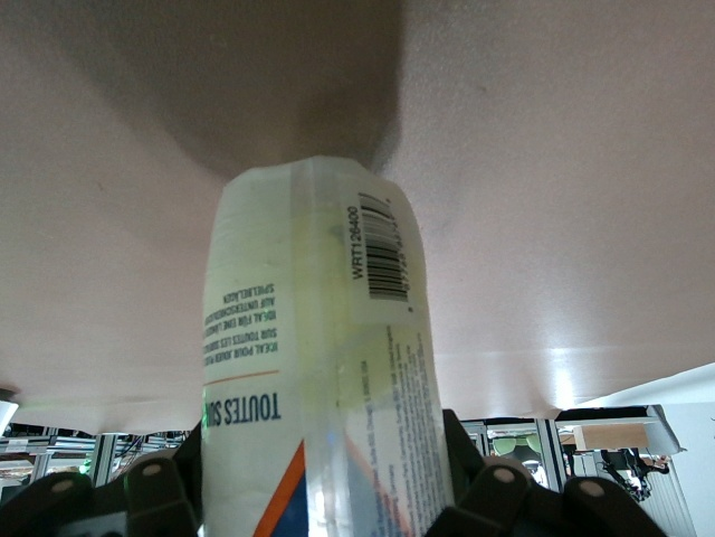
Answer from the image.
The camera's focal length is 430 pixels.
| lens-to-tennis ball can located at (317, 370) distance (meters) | 0.108 |
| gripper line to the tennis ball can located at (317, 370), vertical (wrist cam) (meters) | 0.043 up |
